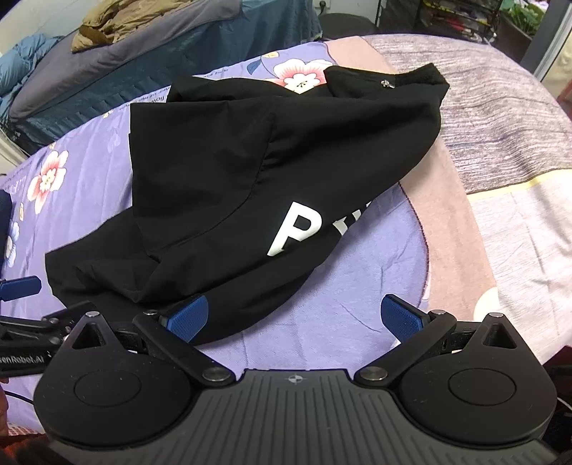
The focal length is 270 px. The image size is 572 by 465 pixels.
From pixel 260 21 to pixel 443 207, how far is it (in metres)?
0.801

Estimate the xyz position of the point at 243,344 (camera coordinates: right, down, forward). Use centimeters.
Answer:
(-4.4, 9.2, 22.4)

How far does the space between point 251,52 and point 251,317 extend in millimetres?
879

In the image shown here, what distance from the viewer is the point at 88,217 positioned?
310 millimetres

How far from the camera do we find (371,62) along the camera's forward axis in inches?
15.60

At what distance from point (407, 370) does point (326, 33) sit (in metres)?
1.228

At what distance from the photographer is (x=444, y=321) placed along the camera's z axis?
0.083 metres

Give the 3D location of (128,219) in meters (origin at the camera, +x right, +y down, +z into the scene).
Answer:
(-0.217, -0.028, 0.306)

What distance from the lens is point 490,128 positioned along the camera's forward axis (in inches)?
12.76

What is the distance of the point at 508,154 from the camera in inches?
11.99

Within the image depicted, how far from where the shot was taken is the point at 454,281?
0.795 feet

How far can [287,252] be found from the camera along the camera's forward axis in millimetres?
238

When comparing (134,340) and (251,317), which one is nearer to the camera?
(134,340)

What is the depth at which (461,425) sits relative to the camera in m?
0.036

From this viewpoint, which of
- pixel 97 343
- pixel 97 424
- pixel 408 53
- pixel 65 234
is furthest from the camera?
pixel 408 53

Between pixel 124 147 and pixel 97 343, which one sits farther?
pixel 124 147

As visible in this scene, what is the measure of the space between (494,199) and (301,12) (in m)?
0.872

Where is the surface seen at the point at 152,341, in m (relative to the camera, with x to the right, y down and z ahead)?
(-0.043, 0.031, 0.070)

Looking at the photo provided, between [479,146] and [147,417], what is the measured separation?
0.455 m

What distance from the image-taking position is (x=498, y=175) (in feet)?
0.967

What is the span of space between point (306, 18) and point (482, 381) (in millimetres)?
1068

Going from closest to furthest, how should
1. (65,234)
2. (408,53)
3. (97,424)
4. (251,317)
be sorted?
(97,424) < (251,317) < (65,234) < (408,53)

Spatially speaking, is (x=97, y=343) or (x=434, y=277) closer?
(x=97, y=343)
